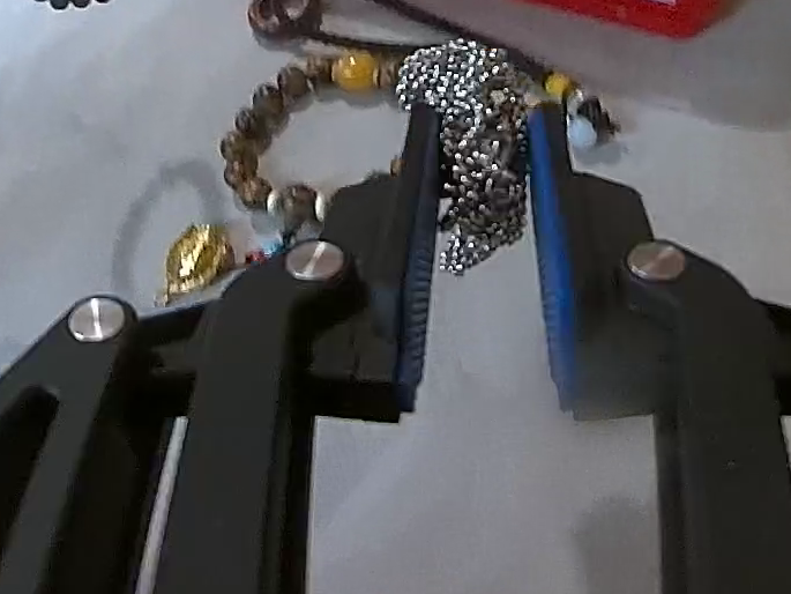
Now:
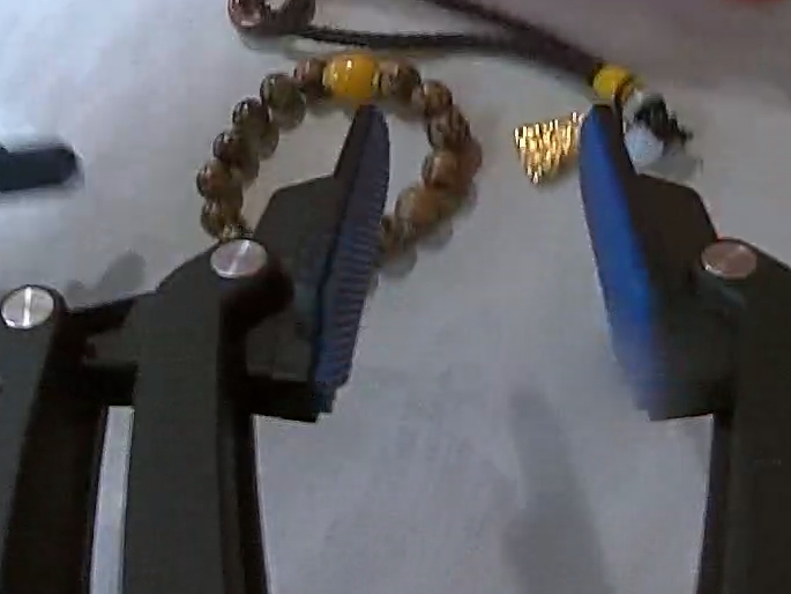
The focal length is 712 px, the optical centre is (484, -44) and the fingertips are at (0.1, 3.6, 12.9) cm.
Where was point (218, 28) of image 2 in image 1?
[236, 27]
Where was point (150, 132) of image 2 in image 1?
[174, 106]
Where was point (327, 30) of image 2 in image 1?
[335, 36]
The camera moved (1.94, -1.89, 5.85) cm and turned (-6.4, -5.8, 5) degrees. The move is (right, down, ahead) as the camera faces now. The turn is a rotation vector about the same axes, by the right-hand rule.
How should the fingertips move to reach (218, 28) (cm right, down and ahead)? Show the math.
Same point in image 1: (236, 27)
Lens distortion: small
With the camera's turn undone = (236, 27) rotated by (6.4, 5.8, -5) degrees = (319, -36)
Disparity in x = 319 - 218 = 101 px
Pixels from centre = 319 - 484 = -165 px
Depth = (focal length × move right - pixels from centre × move ahead) / disparity = (712 × 1.94 - (-165) × 5.85) / 101 = (1381.28 - (-965.25)) / 101 = 2346.53 / 101 = 23.2 cm
Right of the camera ≈ -9.2 cm
Down from the camera ≈ 2.5 cm
Offset = (right, down, depth) - fingertips = (-9.2, 2.5, 23.2) - (0.1, 3.6, 12.9) = (-9.3, -1.1, 10.3) cm
Would closing now pinch that exact spot? no
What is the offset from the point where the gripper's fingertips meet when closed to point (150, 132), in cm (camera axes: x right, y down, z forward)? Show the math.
Same point in image 1: (174, 106)
Lens distortion: large, but it mostly cancels out here
With the camera's turn undone = (174, 106) rotated by (6.4, 5.8, -5) degrees = (271, 42)
Disparity in x = 271 - 150 = 121 px
Pixels from centre = 271 - 484 = -213 px
Depth = (focal length × move right - pixels from centre × move ahead) / disparity = (712 × 1.94 - (-213) × 5.85) / 121 = (1381.28 - (-1246.05)) / 121 = 2627.33 / 121 = 21.7 cm
Right of the camera ≈ -11.3 cm
Down from the camera ≈ 6.0 cm
Offset = (right, down, depth) - fingertips = (-11.3, 6.0, 21.7) - (0.1, 3.6, 12.9) = (-11.4, 2.4, 8.8) cm
Would closing now pinch that exact spot? no
